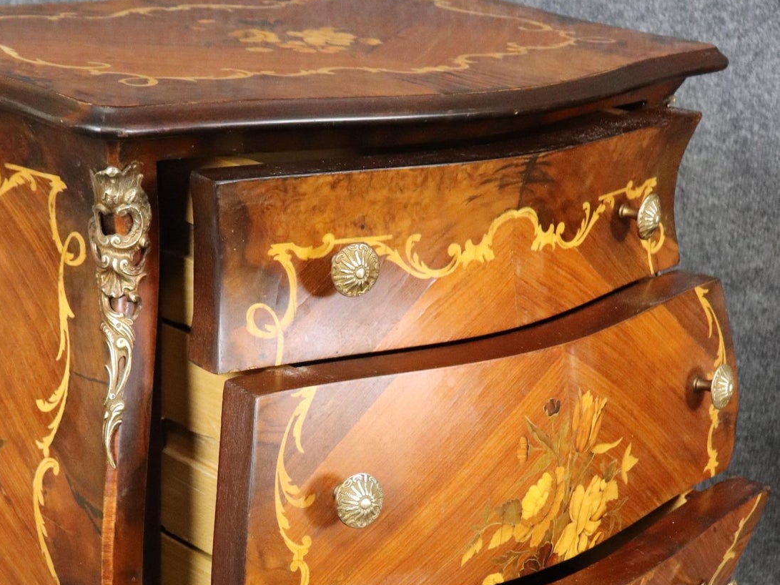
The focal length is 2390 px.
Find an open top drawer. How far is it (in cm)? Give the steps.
Position in the image: (427, 238)
Opposite edges: (195, 289), (673, 187)
Size in pixels = √((673 − 195)² + (289 − 187)²) = 489 px
True size ≈ 35.7 cm
Depth = focal length × true size ÷ size in pixels = 2390 × 35.7 ÷ 489 = 174.5 cm
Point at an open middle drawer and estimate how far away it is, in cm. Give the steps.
Position in the image: (444, 458)
Opposite edges: (166, 528), (732, 380)
Size in pixels = √((732 − 166)² + (528 − 380)²) = 585 px
True size ≈ 43.6 cm
Depth = focal length × true size ÷ size in pixels = 2390 × 43.6 ÷ 585 = 178.1 cm
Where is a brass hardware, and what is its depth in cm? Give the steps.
Position in the image: (119, 277)
Opposite edges: (113, 466), (125, 165)
Size in pixels = √((125 − 113)² + (466 − 165)²) = 301 px
True size ≈ 20.8 cm
Depth = focal length × true size ÷ size in pixels = 2390 × 20.8 ÷ 301 = 165.2 cm
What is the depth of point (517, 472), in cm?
180.2
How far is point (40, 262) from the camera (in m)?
1.725
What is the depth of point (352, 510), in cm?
170.9
